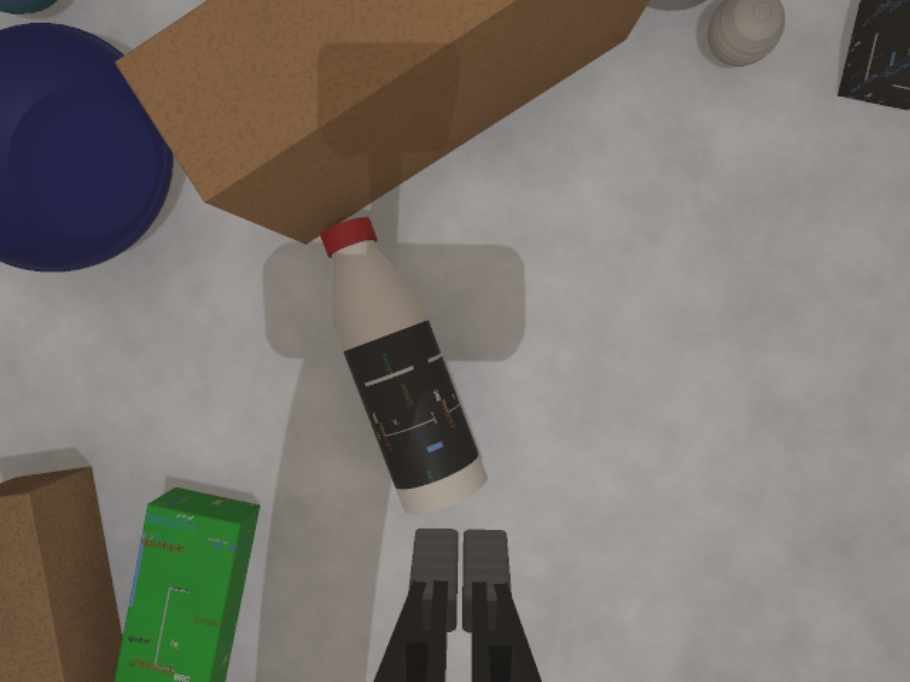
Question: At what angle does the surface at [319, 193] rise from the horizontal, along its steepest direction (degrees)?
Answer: 90 degrees.

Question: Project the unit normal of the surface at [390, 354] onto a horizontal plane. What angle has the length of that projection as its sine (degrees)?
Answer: 4 degrees.

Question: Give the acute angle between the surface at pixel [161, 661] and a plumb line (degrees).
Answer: 90 degrees.

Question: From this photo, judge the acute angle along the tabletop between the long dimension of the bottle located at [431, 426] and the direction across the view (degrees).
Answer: 70 degrees.

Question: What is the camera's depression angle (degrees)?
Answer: 87 degrees.

